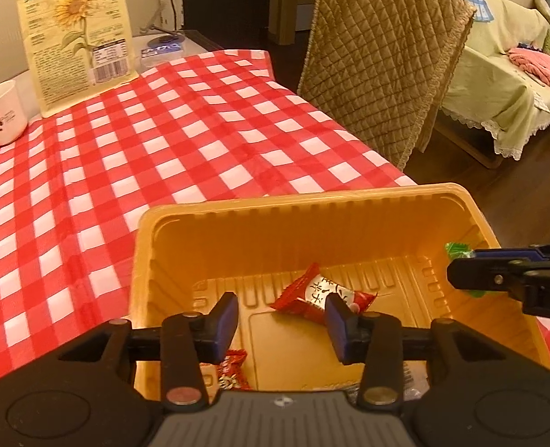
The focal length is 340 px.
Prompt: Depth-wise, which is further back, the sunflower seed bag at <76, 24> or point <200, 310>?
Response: The sunflower seed bag at <76, 24>.

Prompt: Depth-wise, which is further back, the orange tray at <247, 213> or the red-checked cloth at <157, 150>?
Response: The red-checked cloth.

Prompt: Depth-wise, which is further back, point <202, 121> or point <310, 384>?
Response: Point <202, 121>.

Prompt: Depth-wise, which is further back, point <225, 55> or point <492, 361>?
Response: Point <225, 55>.

